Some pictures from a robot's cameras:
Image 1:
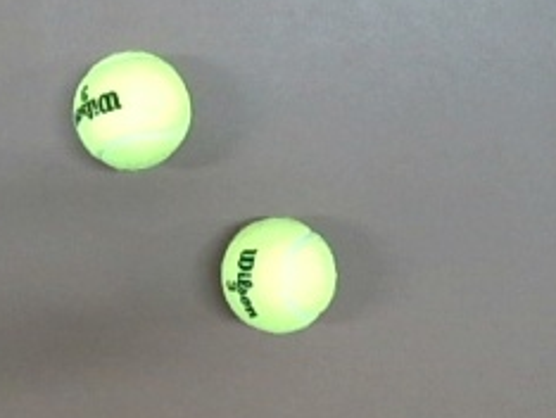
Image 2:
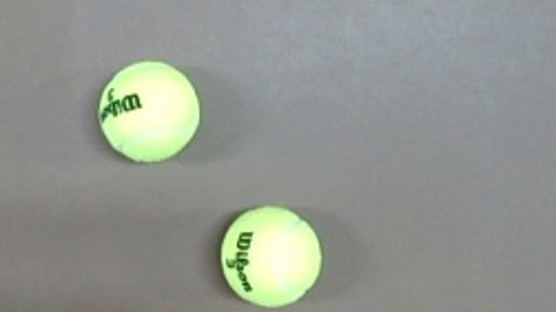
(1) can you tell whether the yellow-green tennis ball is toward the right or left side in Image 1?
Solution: left
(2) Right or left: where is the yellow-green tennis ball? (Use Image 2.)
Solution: left
